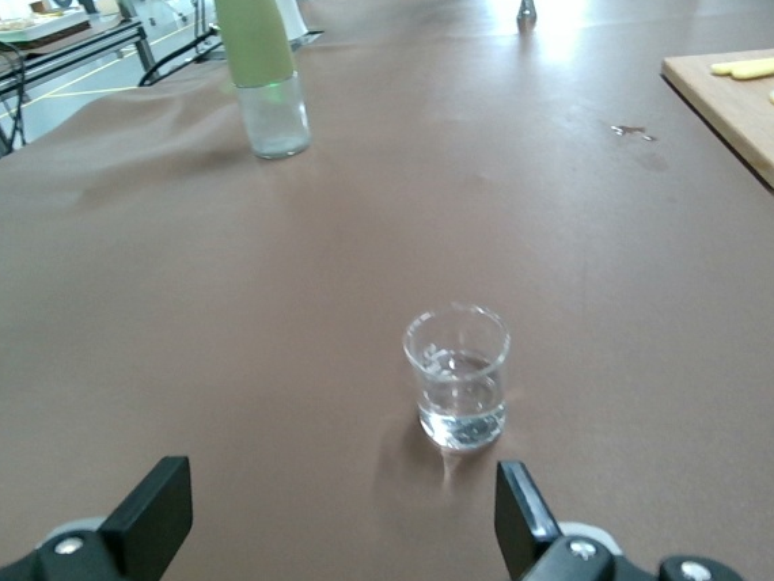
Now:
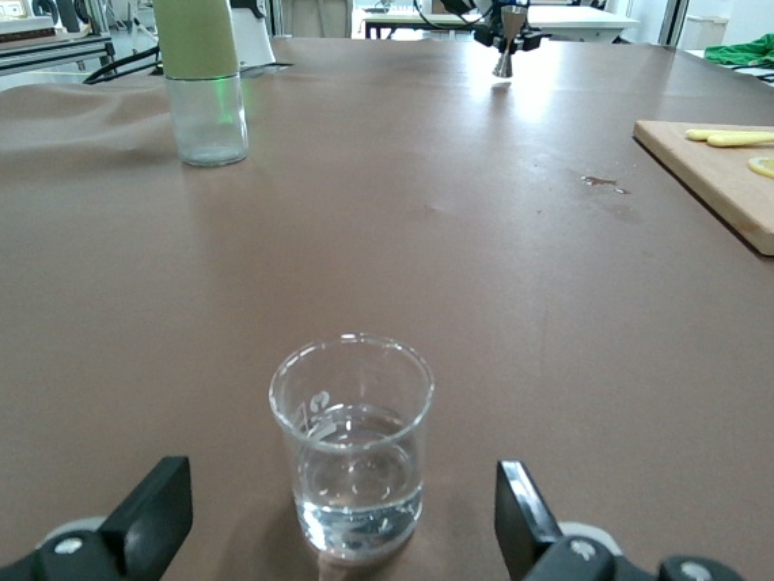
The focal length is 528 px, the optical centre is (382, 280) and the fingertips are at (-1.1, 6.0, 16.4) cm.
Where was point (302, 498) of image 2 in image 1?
[427, 410]
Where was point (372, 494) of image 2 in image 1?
[471, 408]
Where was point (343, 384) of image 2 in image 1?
[448, 337]
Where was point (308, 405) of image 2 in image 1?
[423, 353]
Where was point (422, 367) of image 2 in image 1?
[499, 322]
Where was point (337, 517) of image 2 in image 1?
[449, 423]
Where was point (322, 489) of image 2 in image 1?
[437, 405]
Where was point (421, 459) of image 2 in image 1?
[503, 382]
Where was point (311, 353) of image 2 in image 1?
[426, 320]
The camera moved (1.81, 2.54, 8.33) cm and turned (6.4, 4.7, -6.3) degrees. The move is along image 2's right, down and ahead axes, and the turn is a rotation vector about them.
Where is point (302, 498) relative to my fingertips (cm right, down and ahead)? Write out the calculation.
Match in image 1: (427, 410)
Lens distortion: small
With the camera's turn undone = (427, 410) rotated by (-6.4, -4.7, 6.3) degrees = (366, 476)
Shift in x = 366 - 302 = 64 px
Pixels from centre = 366 - 382 = -16 px
Depth = (focal length × move right - pixels from centre × move ahead) / shift = (528 × 1.81 - (-16) × 8.33) / 64 = (955.68 - (-133.28)) / 64 = 1088.96 / 64 = 17.0 cm
Right of the camera = (x - centre x) × depth / focal length = (302 - 382) × 17.0 / 528 = -2.6 cm
Down from the camera = (y - centre y) × depth / focal length = (498 - 280) × 17.0 / 528 = 7.0 cm
From the fingertips = (right, down, depth) - fingertips = (-2.6, 7.0, 17.0) - (-1.1, 6.0, 16.4) = (-1.5, 1.0, 0.6) cm
If I closed now, would that point be between the fingertips? maybe
